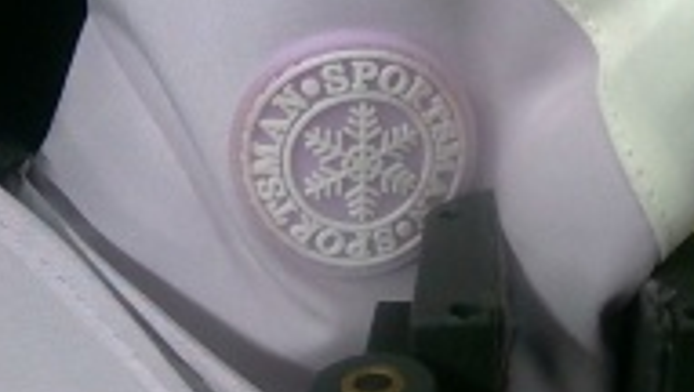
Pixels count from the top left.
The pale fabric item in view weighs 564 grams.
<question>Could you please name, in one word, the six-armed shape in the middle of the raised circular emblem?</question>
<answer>Snowflake</answer>
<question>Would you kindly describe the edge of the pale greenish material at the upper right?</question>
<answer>It has a line of small stitch-like marks running along its edge.</answer>
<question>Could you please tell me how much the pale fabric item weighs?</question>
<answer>The pale fabric item weighs 564 grams.</answer>
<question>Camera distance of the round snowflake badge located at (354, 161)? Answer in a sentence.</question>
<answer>The round snowflake badge located at (354, 161) sits about 9.2 cm away.</answer>
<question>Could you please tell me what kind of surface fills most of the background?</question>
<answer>Pale lilac fabric</answer>
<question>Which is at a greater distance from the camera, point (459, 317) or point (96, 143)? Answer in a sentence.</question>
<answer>Point (96, 143) sits farther back.</answer>
